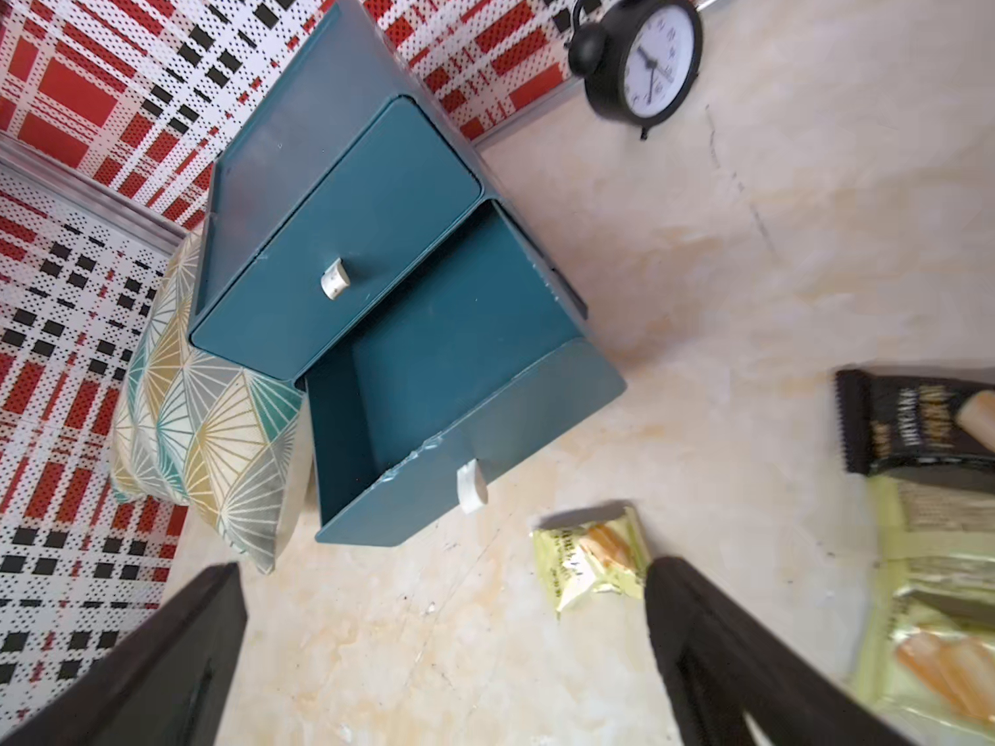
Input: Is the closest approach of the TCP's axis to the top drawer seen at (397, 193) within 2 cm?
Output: no
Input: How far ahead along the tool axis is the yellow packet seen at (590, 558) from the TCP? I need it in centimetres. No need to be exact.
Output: About 12 cm, forward only.
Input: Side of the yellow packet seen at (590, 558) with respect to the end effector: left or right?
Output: Confirmed: right.
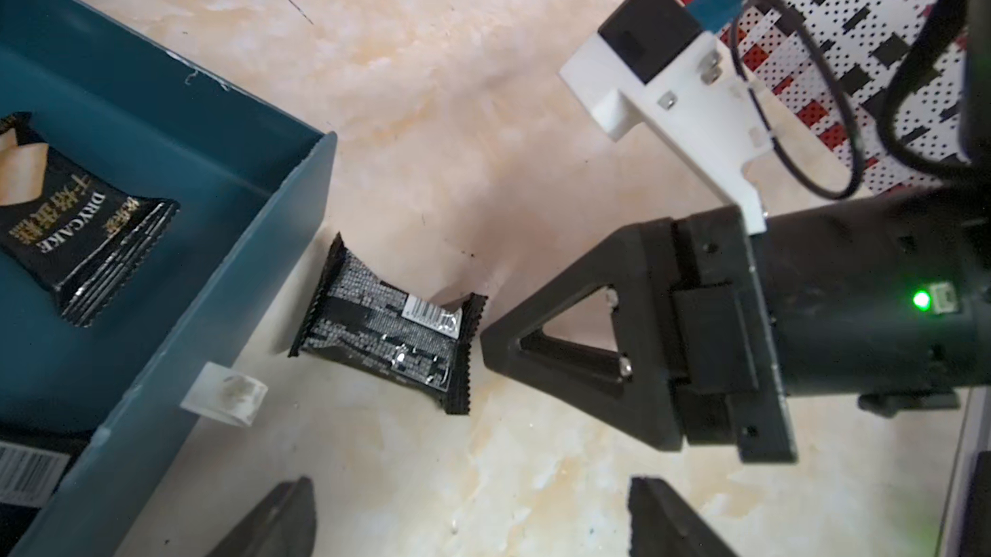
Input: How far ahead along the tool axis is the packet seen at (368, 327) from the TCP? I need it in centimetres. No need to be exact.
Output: About 10 cm, forward only.
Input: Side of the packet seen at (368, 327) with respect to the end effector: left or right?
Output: Confirmed: left.
